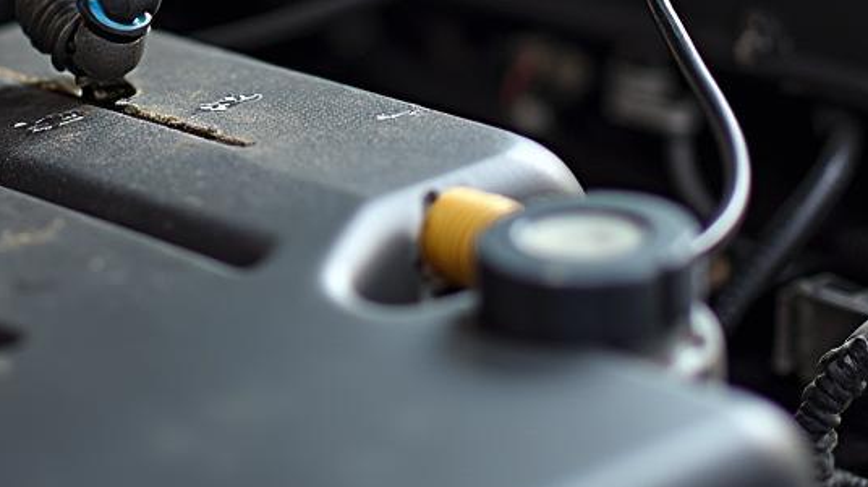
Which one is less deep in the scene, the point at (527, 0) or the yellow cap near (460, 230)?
the yellow cap near (460, 230)

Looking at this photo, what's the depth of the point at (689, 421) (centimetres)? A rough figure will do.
about 84 centimetres

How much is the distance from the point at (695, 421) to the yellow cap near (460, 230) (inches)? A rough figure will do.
about 4 inches

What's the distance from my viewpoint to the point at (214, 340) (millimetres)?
about 873 millimetres

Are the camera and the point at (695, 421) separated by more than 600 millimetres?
yep

